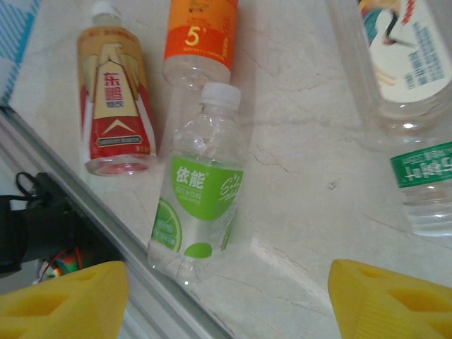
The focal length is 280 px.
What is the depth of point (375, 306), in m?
0.07
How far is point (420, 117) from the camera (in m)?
0.15
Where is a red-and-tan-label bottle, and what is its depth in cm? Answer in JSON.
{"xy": [113, 106], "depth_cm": 24.9}
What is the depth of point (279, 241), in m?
0.23
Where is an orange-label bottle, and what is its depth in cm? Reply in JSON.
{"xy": [199, 39], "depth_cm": 21.0}
